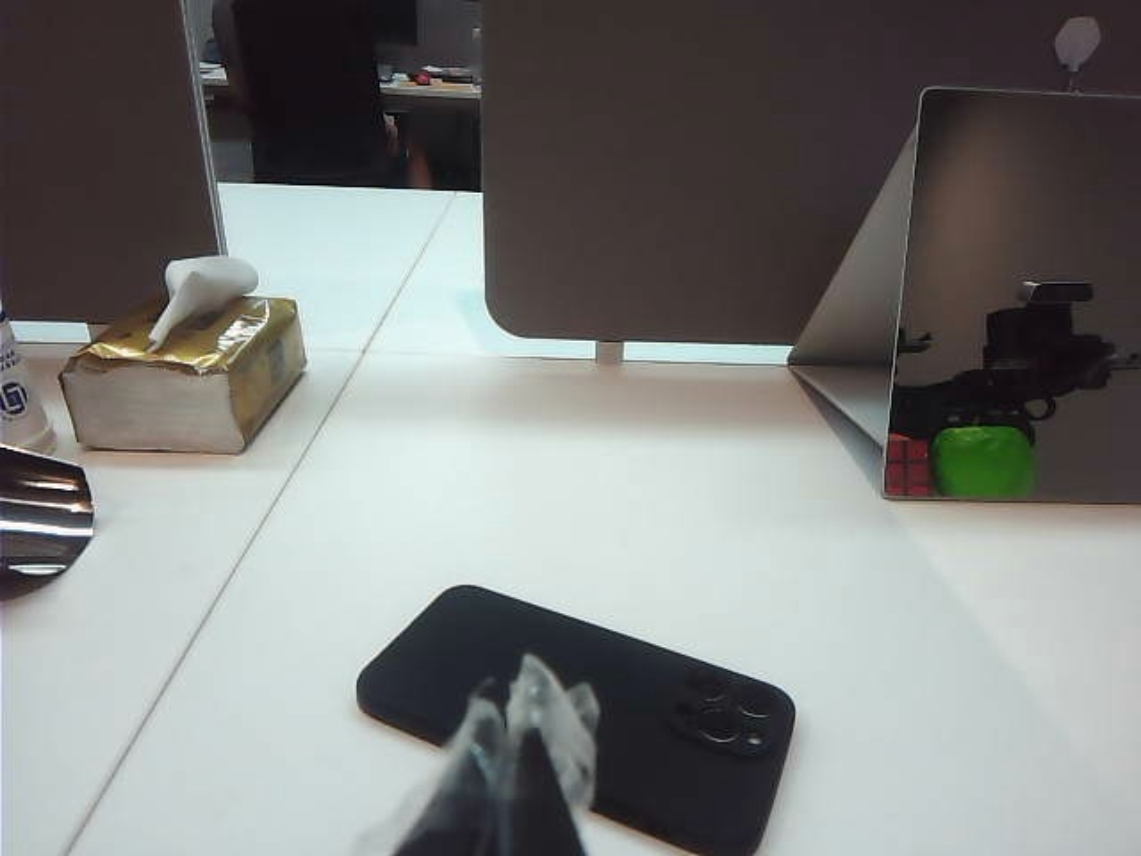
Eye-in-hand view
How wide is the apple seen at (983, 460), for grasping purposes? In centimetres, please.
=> The real-world width of the apple seen at (983, 460) is close to 4.3 centimetres.
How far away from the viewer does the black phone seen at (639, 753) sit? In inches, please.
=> From the viewpoint of this photo, the black phone seen at (639, 753) is 11.5 inches away.
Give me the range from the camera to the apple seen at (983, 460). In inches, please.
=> In this image, the depth of the apple seen at (983, 460) is roughly 19.0 inches.
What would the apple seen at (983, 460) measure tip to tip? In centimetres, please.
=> The true length of the apple seen at (983, 460), not its pixel size, is 6.1 centimetres.
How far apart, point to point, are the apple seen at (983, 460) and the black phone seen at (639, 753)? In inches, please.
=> Measured point to point, the apple seen at (983, 460) and the black phone seen at (639, 753) are 12.0 inches apart.
